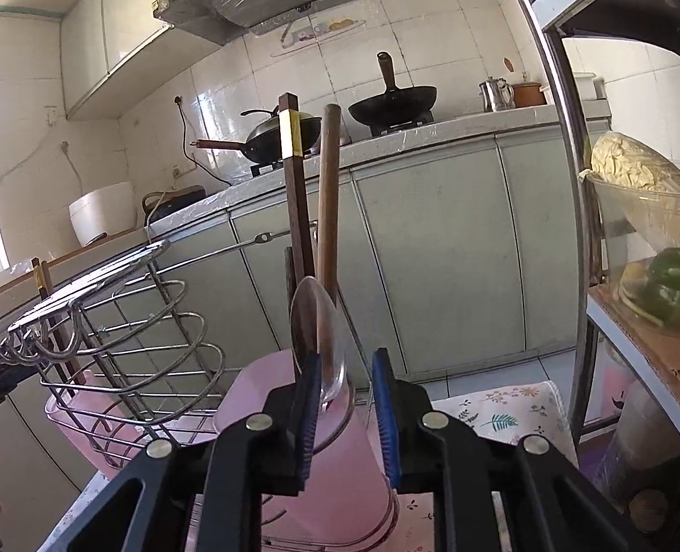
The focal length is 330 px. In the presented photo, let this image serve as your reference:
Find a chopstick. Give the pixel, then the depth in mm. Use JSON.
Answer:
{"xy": [297, 191], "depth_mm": 131}

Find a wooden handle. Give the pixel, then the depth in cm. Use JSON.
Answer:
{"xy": [328, 191], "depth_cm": 12.5}

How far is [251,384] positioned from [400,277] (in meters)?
0.789

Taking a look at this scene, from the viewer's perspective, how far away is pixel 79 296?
0.094m

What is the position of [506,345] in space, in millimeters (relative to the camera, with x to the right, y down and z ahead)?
(516, 215, 919)

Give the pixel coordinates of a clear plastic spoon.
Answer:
(316, 325)

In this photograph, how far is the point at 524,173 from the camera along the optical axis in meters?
0.730

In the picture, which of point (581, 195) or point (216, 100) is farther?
point (216, 100)

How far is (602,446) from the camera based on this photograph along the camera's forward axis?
1.454ft

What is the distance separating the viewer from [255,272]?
0.993m

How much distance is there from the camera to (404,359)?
100.5 centimetres

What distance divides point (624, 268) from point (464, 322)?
0.660 m

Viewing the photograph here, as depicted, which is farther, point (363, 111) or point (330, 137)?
point (363, 111)

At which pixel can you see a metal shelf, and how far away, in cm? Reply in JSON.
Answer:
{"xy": [581, 172], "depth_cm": 29.1}

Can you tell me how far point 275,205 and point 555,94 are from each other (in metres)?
0.755

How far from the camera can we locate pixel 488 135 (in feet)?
2.357

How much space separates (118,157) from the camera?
149.1 cm

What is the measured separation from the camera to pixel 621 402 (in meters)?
0.497

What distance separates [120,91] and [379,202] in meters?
1.457

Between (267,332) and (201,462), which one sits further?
(267,332)

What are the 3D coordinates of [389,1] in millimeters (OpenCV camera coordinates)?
(202, -1189, 1050)
